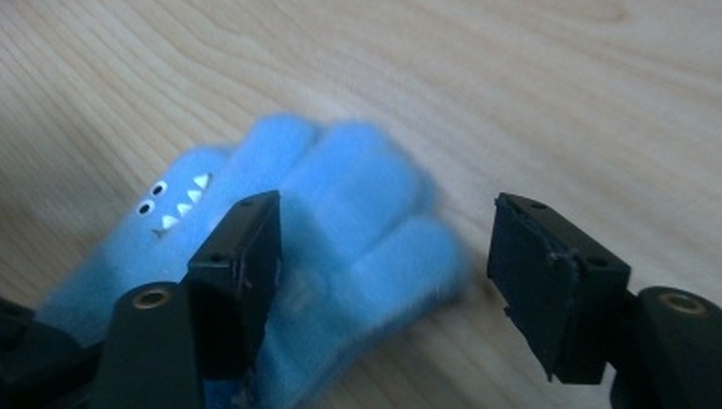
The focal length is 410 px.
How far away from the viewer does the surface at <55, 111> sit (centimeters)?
It's about 15.4 centimeters away.

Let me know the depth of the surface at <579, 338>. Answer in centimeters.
It's about 6.9 centimeters away.

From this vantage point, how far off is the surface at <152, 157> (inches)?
5.5 inches, roughly.

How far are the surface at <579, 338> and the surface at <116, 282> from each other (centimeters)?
My estimate is 9.9 centimeters.

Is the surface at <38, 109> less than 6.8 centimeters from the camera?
no

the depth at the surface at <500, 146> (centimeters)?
It's about 13.0 centimeters away.

